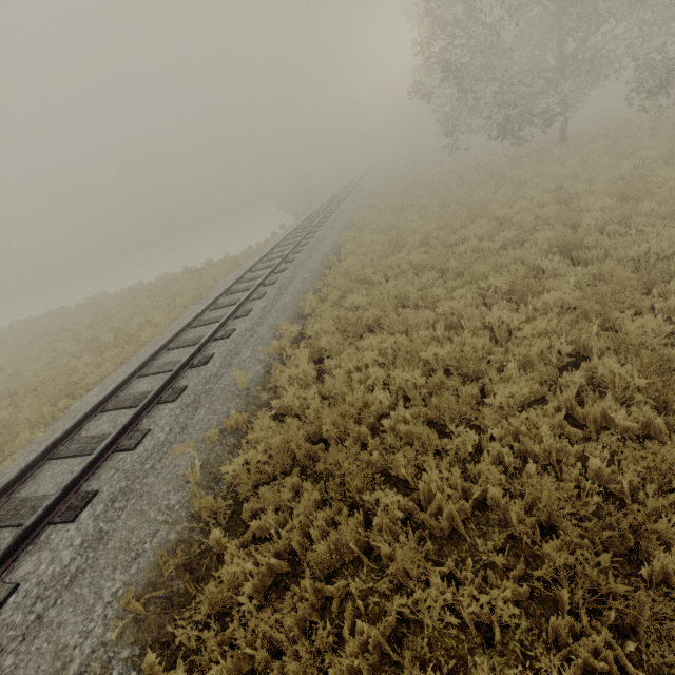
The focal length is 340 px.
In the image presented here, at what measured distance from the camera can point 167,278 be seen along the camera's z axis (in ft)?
69.8

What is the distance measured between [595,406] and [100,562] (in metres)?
6.23

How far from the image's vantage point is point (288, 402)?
20.4 ft

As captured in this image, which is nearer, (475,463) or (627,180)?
(475,463)

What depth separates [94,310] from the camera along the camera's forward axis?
1956 cm

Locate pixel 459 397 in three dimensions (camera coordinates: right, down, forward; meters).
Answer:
(1.95, 0.95, 5.39)

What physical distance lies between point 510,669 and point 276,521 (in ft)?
8.86

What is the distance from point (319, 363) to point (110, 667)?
212 inches

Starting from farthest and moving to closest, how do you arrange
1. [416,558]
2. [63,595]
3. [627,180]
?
[627,180] > [63,595] > [416,558]

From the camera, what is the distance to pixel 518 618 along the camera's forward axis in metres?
2.92

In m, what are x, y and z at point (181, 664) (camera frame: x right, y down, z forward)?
(-1.44, 3.02, 3.11)

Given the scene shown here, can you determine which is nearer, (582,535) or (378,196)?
(582,535)

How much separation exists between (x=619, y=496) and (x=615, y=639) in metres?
1.33

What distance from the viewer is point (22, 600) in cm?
379

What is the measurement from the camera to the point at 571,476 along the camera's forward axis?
3.59 meters

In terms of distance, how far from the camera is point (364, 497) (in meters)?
3.88

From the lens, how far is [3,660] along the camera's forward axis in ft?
11.1

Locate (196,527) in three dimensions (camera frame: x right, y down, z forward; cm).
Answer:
(-183, 247, 438)

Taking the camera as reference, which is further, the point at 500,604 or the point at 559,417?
the point at 559,417

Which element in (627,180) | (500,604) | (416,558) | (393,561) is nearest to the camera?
(500,604)

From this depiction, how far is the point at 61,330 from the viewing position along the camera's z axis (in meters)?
16.5

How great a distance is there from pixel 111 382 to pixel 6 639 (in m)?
6.37
